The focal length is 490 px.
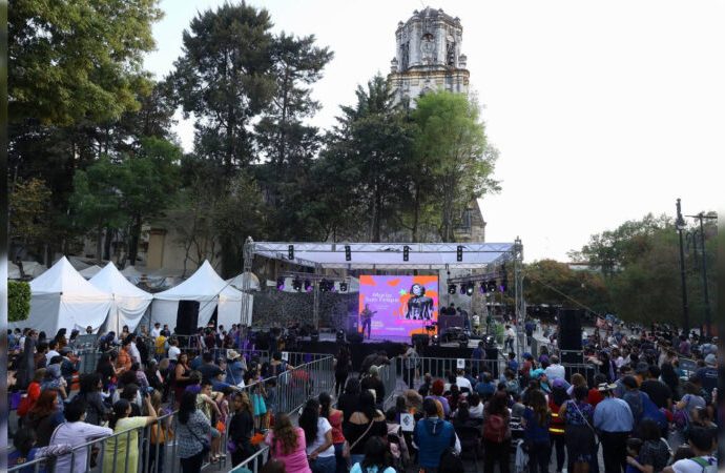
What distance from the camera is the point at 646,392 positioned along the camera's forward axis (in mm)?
7707

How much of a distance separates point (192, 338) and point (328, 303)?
1427 cm

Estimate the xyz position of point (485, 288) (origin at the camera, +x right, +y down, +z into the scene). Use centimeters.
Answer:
(492, 207, 1961)

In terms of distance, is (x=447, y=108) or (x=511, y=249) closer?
(x=511, y=249)

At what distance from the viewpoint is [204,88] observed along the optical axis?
36.1 m

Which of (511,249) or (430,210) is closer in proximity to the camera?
(511,249)

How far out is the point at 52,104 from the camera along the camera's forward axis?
1022 cm

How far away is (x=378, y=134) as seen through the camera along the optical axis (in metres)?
32.0

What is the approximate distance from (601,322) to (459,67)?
1120 inches

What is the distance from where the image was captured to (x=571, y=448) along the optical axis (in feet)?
20.7

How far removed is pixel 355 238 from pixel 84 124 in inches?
816

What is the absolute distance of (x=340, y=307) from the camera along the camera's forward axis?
2938 centimetres

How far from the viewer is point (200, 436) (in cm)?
568

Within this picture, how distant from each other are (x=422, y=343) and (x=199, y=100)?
27098mm

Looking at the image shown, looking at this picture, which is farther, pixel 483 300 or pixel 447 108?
pixel 483 300

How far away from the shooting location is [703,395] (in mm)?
7613

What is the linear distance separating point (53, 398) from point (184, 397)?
1408mm

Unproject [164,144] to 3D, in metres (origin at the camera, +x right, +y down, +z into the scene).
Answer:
(-14.02, -6.51, 34.81)

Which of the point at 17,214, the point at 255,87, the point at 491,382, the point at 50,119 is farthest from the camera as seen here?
the point at 255,87

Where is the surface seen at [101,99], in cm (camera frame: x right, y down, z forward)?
(-586, -308, 1104)

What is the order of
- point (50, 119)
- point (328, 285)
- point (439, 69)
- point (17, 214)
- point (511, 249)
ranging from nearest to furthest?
point (50, 119) → point (511, 249) → point (328, 285) → point (17, 214) → point (439, 69)

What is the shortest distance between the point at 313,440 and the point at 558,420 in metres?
3.65

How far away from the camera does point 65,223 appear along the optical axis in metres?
33.8
